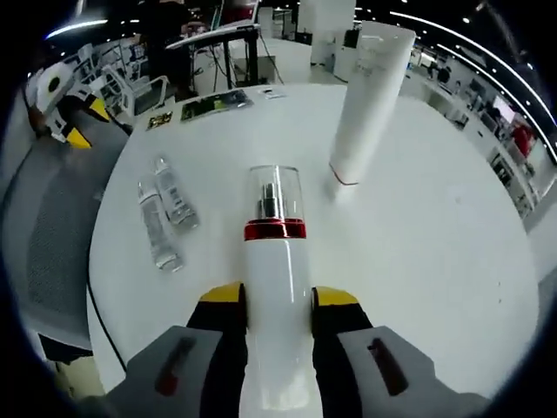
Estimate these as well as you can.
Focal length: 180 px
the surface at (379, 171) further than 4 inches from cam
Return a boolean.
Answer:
True
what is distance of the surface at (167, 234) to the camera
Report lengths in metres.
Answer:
0.144 metres
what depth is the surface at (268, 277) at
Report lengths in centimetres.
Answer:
9.2 centimetres
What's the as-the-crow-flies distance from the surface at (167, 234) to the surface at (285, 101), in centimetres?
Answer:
36.2 centimetres
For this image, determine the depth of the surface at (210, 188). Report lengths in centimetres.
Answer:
21.5 centimetres
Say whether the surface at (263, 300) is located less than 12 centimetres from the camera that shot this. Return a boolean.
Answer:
True
